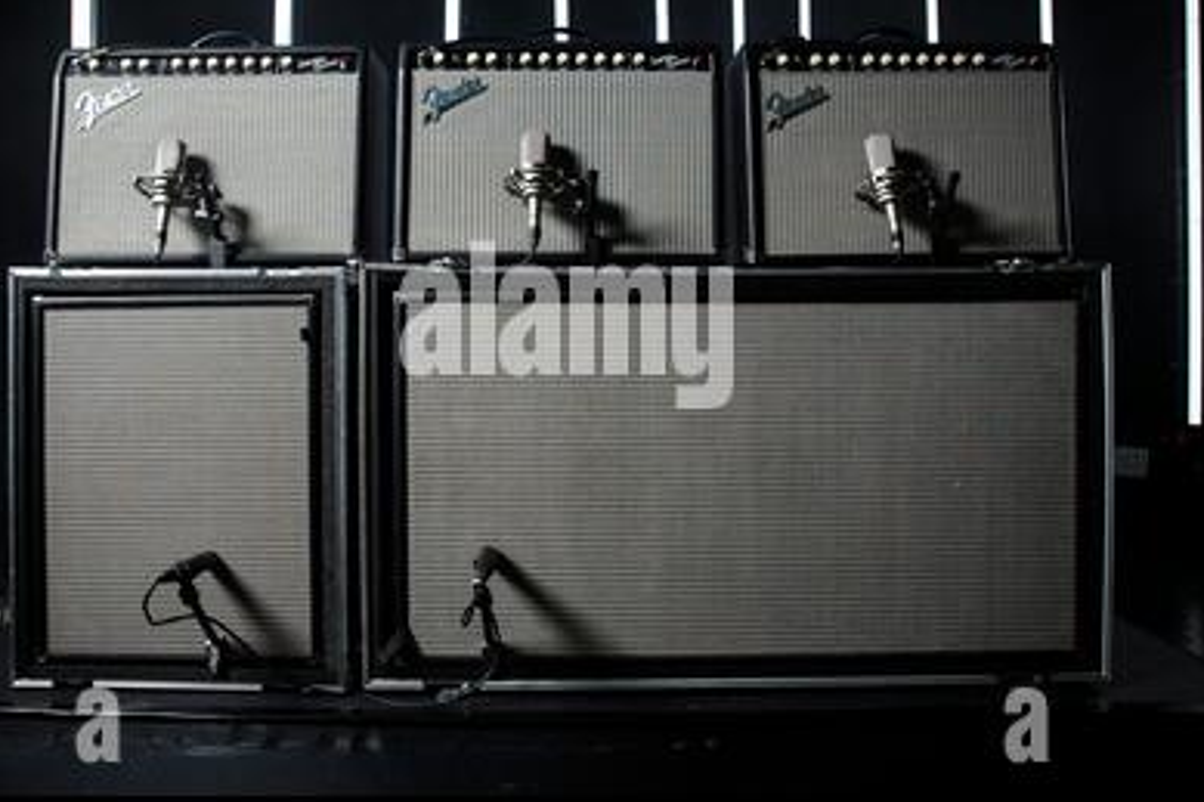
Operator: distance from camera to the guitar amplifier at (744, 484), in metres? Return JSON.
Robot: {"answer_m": 1.568}
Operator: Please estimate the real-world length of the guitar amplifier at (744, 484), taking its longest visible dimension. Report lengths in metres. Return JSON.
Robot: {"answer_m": 1.180}
